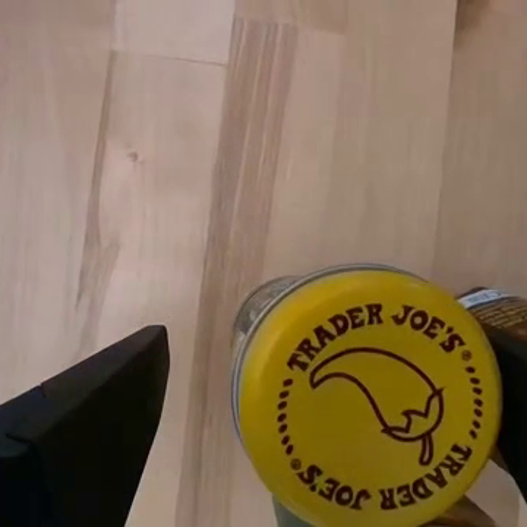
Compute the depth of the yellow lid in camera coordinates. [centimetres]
8.3

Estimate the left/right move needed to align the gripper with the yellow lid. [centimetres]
right by 0.8

